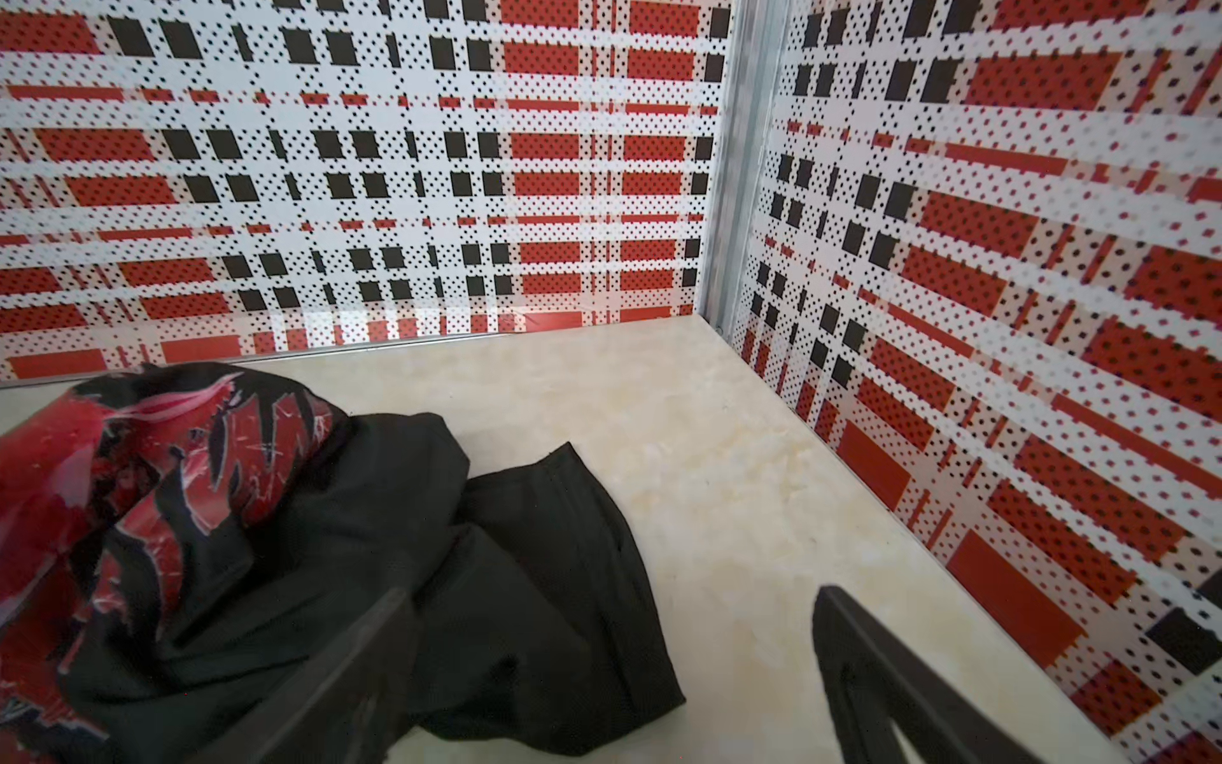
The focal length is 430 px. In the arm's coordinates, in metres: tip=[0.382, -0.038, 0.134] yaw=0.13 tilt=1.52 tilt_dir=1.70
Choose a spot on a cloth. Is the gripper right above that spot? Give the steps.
Cloth: at (214, 516)
Spot straight below the gripper: below the image
Offset right in the image ≈ -0.129 m
Offset up in the image ≈ 0.043 m
Image right, in the arm's axes = (cos(yaw), sin(yaw)) = (cos(0.13), sin(0.13)) = (0.992, 0.130)
Image up, in the arm's axes = (-sin(yaw), cos(yaw)) = (-0.130, 0.992)
Move = offset right × image right + offset up × image up = -0.129 × (0.992, 0.130) + 0.043 × (-0.130, 0.992) = (-0.134, 0.026) m
Goal = tip + move = (0.382, -0.038) + (-0.134, 0.026) = (0.248, -0.012) m
Length of the move = √((-0.134)² + 0.026²) = 0.136 m
Lined up (within 0.02 m)? 0.136 ≥ 0.02, so no
